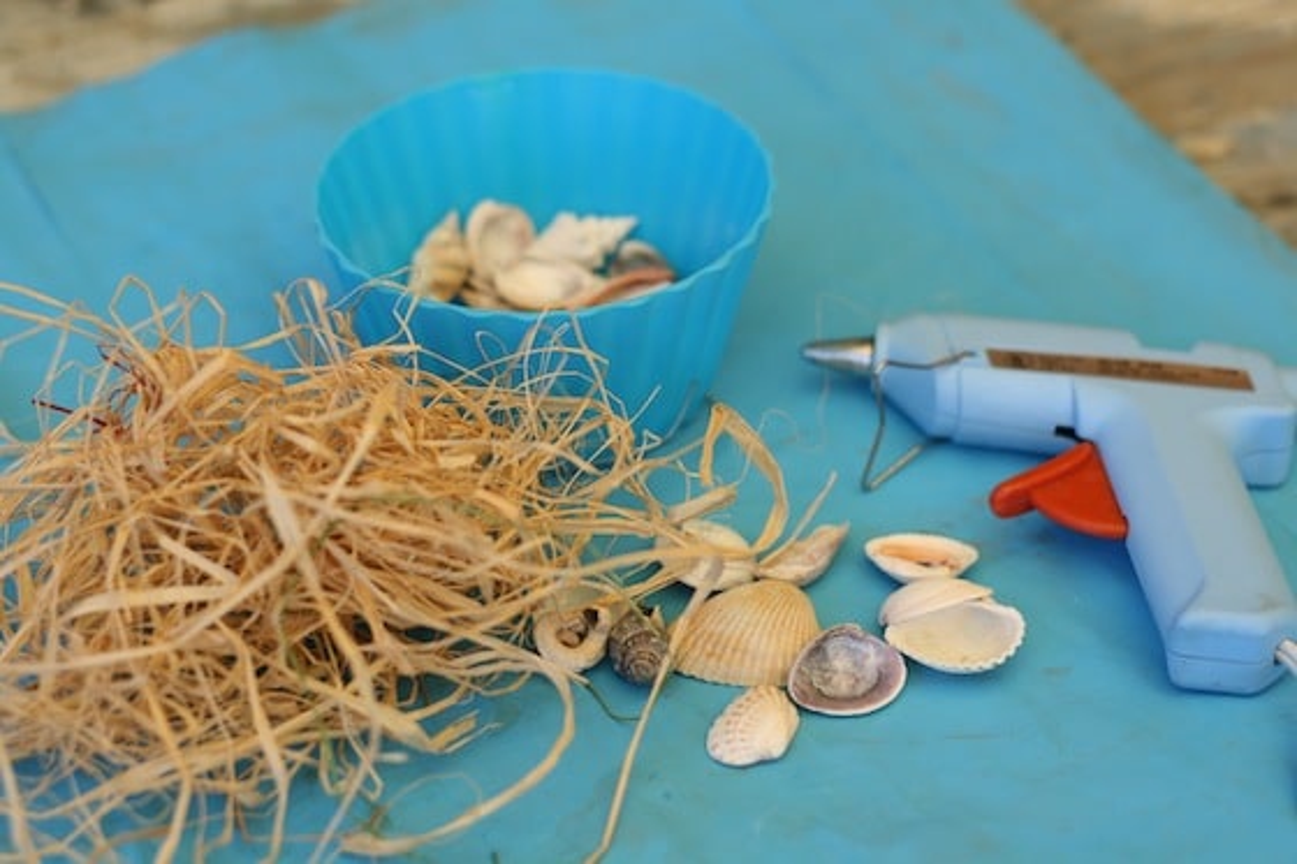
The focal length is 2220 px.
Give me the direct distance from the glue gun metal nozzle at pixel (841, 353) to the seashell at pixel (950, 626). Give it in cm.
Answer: 7.9 centimeters
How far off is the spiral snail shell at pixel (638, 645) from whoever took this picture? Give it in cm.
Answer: 41.6 centimeters
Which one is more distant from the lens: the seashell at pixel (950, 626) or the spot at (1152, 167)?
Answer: The spot at (1152, 167)
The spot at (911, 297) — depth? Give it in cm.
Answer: 52.4 centimeters
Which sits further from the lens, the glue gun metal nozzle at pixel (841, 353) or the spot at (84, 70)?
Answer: The spot at (84, 70)
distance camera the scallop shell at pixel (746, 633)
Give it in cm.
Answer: 41.8 centimeters
